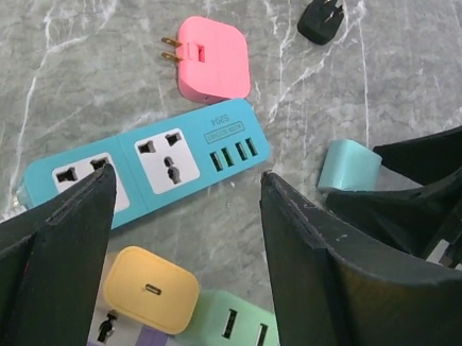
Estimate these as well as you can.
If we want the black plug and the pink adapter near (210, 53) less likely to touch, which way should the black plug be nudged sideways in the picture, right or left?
right

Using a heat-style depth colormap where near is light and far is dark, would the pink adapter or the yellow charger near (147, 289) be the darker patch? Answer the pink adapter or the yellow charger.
the pink adapter

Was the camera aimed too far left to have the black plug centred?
yes

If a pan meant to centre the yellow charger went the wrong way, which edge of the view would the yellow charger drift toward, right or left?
left

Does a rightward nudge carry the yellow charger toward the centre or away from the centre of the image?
toward the centre

